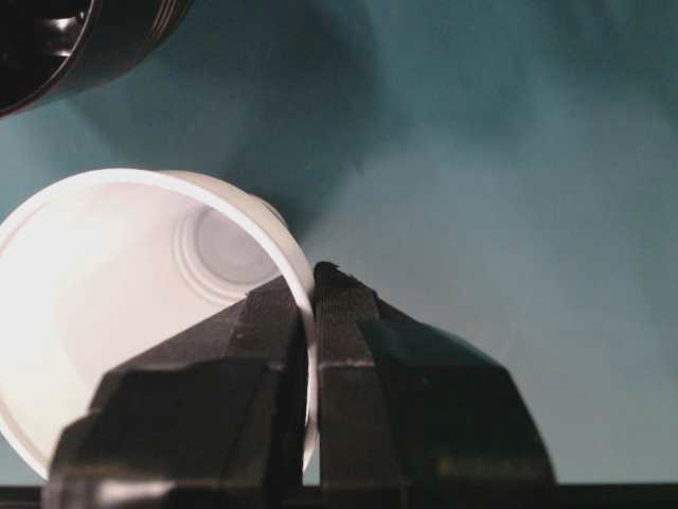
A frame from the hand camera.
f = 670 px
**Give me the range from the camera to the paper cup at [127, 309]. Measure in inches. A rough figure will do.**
From where the picture was taken, the paper cup at [127, 309] is about 6 inches away.

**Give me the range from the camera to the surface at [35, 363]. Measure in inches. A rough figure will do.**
From where the picture was taken, the surface at [35, 363] is about 5 inches away.

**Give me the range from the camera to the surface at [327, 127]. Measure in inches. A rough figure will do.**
From where the picture was taken, the surface at [327, 127] is about 7 inches away.

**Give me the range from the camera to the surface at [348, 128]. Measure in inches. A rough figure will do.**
From where the picture was taken, the surface at [348, 128] is about 7 inches away.

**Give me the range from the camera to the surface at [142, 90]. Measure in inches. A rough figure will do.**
From where the picture was taken, the surface at [142, 90] is about 7 inches away.

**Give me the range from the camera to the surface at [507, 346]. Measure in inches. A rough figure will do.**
From where the picture was taken, the surface at [507, 346] is about 8 inches away.

